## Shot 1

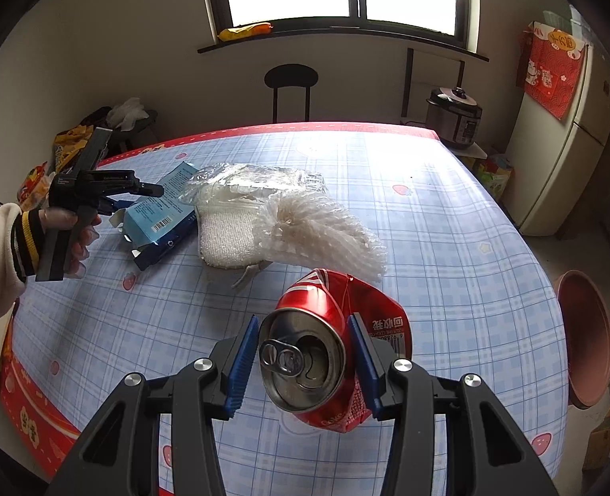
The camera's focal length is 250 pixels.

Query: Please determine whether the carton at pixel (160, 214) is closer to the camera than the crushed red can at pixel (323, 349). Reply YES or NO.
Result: NO.
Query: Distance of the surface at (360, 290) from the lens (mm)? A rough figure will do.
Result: ~139 millimeters.
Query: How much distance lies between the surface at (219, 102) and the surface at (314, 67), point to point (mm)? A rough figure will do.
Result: ~524 millimeters.
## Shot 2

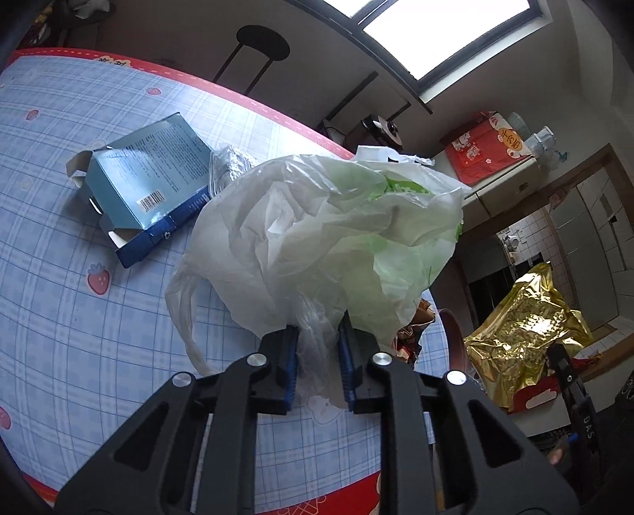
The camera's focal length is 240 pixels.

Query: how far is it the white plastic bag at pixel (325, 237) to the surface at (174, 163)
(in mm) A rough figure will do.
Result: ~239 millimeters.
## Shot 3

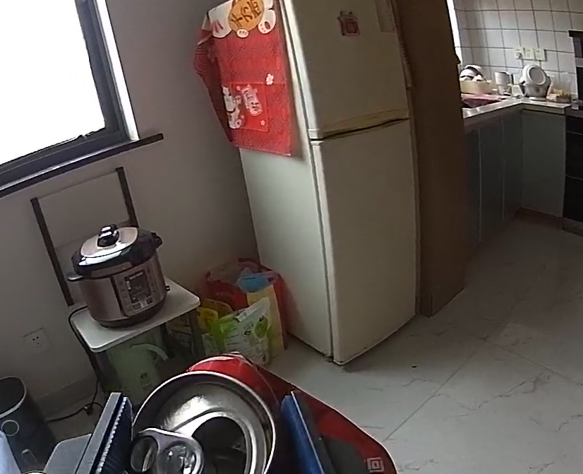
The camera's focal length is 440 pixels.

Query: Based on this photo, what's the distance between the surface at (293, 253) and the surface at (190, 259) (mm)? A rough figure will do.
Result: ~458 millimeters.
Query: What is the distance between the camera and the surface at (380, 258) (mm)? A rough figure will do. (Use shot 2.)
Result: ~106 millimeters.
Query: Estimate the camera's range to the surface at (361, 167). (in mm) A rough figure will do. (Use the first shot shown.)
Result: ~370 millimeters.
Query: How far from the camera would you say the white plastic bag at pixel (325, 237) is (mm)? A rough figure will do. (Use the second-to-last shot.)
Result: ~99 millimeters.
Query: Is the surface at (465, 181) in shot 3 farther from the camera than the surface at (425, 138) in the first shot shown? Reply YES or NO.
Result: YES.
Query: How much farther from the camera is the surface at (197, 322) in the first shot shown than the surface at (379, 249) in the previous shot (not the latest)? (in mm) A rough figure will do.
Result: 127 millimeters.
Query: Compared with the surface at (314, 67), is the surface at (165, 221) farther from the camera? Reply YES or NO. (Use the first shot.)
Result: NO.
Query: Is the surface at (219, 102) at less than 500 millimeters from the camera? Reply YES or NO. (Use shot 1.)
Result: NO.
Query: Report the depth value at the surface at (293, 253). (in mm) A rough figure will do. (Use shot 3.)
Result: ~1601 millimeters.
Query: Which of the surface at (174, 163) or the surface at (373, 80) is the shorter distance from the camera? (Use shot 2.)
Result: The surface at (174, 163).
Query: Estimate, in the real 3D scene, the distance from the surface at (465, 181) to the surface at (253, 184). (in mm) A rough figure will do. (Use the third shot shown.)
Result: ~942 millimeters.
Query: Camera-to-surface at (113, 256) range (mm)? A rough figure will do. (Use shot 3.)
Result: ~1165 millimeters.
